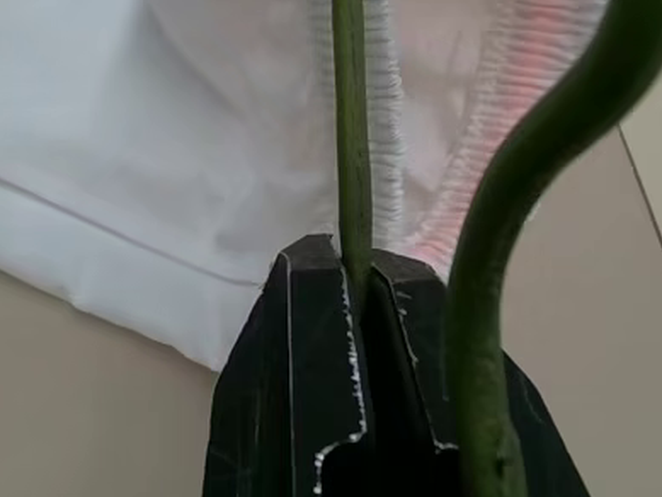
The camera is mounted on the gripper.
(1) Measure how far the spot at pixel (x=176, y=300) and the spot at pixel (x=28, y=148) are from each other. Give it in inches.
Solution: 2.7 in
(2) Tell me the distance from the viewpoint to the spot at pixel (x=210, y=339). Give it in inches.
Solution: 8.4 in
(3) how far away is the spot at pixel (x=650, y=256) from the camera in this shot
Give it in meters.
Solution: 0.310 m
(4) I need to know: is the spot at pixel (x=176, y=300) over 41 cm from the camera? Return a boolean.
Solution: false
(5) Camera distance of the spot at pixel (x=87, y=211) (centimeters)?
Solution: 21.4 cm
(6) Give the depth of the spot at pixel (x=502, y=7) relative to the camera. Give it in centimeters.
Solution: 12.4 cm
